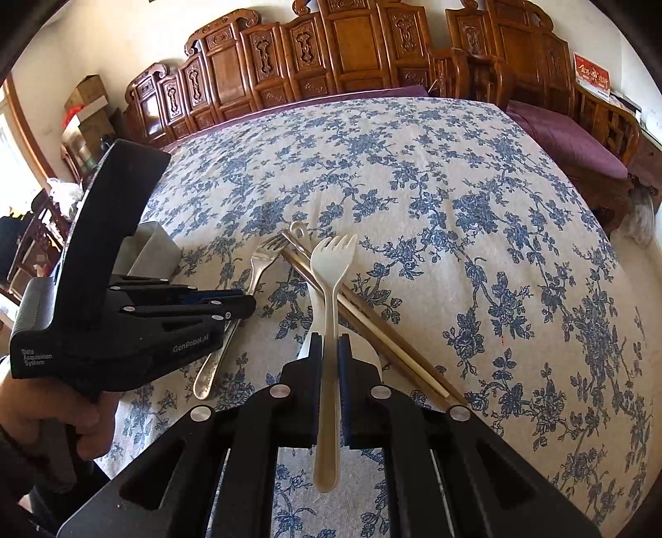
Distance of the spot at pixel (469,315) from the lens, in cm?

16.5 cm

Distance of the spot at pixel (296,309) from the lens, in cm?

20.1 cm

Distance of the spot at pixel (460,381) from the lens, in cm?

14.0 cm

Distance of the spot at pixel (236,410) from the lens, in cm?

7.2 cm

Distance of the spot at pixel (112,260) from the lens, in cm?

7.6 cm

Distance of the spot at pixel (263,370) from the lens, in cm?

17.5 cm

